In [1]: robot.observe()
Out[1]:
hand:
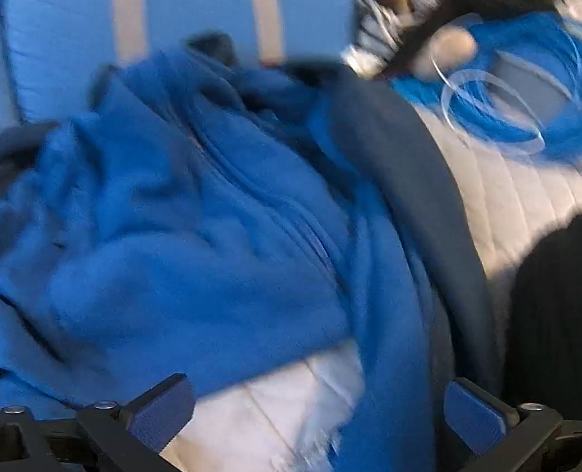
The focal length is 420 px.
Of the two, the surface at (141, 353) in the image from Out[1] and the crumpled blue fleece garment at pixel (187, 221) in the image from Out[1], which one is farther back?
The crumpled blue fleece garment at pixel (187, 221) in the image from Out[1]
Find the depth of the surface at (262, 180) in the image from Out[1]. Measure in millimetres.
363 mm
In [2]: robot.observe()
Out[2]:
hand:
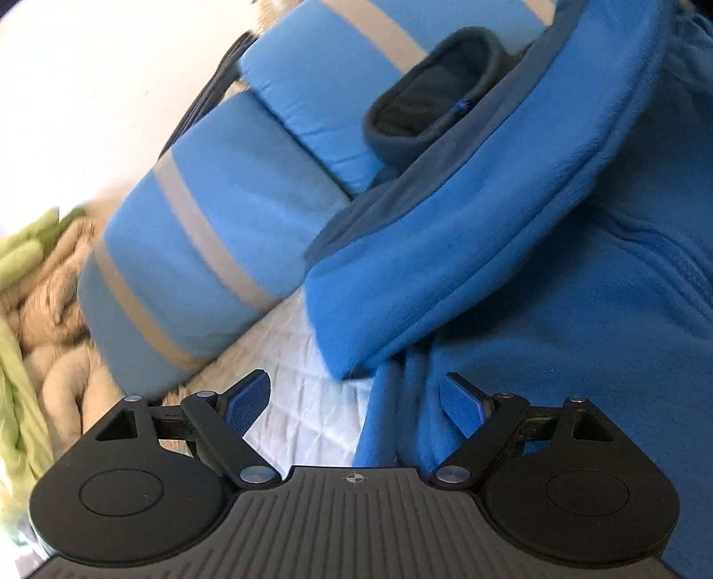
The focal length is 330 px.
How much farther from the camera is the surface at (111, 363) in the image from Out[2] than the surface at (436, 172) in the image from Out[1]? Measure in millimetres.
186 mm
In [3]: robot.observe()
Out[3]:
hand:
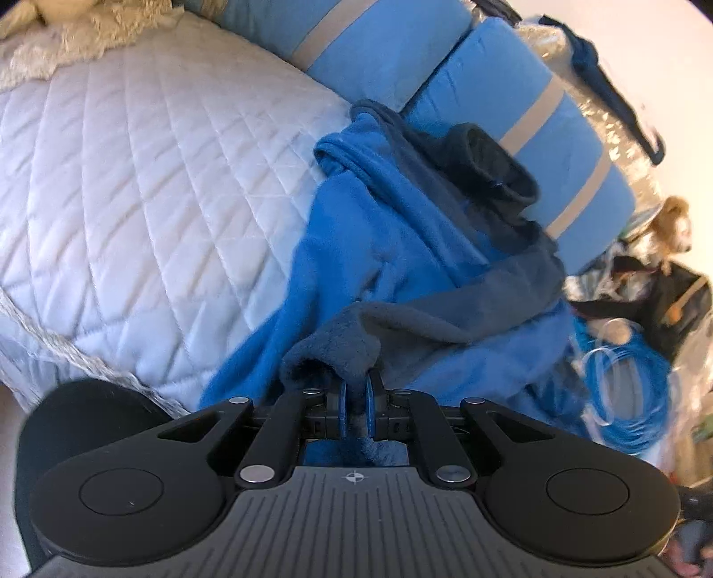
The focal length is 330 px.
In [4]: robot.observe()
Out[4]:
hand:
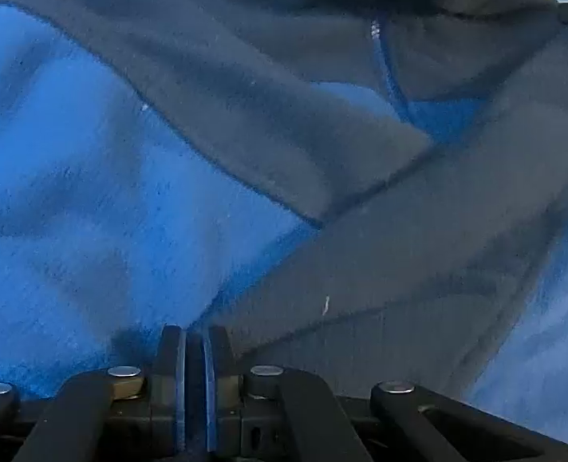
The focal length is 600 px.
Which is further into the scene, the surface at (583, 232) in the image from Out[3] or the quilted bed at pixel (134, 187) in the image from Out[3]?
The surface at (583, 232) in the image from Out[3]
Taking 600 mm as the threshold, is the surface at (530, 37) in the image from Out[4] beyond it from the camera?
No
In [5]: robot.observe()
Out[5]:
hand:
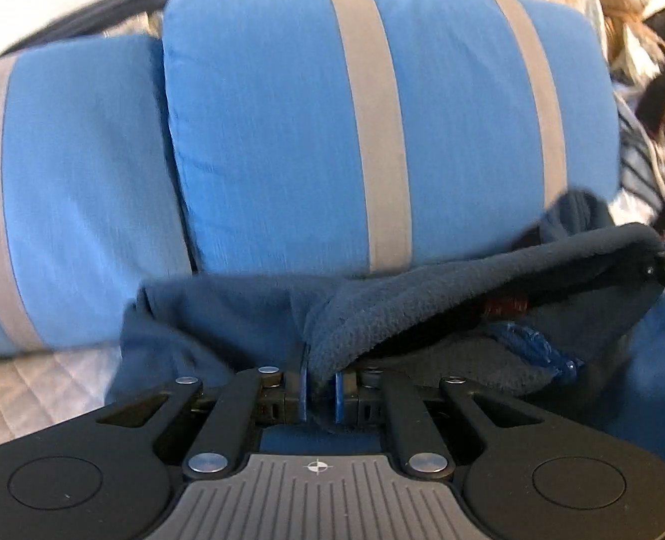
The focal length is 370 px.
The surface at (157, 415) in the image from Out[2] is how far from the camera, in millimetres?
83 mm
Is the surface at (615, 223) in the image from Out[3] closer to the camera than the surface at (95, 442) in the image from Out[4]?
No
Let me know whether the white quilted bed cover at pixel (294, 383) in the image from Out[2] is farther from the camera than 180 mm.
Yes
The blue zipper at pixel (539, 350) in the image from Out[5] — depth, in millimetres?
150 mm
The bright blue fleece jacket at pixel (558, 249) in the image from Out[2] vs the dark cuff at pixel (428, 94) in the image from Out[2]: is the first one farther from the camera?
No
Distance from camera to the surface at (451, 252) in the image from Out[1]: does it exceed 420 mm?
No
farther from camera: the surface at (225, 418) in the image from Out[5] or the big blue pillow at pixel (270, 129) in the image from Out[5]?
The big blue pillow at pixel (270, 129) in the image from Out[5]
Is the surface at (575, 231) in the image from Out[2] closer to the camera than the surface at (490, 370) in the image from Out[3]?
Yes
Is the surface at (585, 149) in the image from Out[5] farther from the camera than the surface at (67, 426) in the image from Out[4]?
Yes
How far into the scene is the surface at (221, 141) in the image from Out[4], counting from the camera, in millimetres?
225 mm
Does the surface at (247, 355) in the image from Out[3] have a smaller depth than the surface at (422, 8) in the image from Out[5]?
Yes
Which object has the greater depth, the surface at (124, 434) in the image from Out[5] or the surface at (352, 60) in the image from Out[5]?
The surface at (352, 60) in the image from Out[5]
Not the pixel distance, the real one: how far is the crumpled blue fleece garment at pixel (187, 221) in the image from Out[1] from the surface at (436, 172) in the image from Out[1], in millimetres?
220 mm
